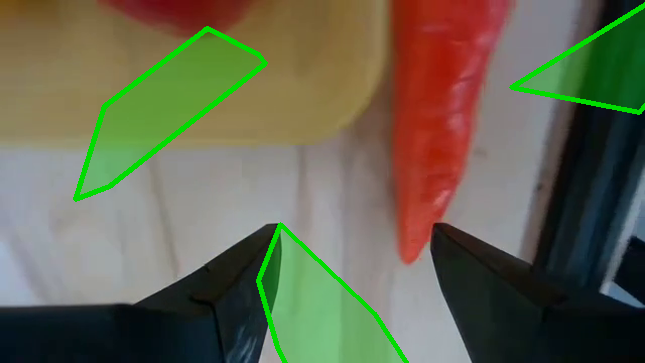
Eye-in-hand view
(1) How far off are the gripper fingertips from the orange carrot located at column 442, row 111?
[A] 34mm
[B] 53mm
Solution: [B]
